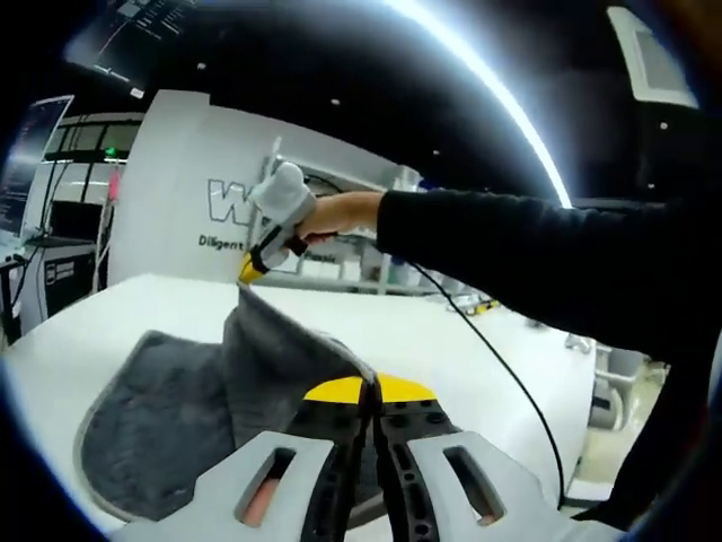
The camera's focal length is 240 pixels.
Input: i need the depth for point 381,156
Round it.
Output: 341 centimetres
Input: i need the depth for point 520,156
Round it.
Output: 267 centimetres
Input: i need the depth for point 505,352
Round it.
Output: 53 centimetres
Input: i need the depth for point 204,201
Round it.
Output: 213 centimetres
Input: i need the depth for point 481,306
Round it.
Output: 108 centimetres
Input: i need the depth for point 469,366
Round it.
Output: 43 centimetres
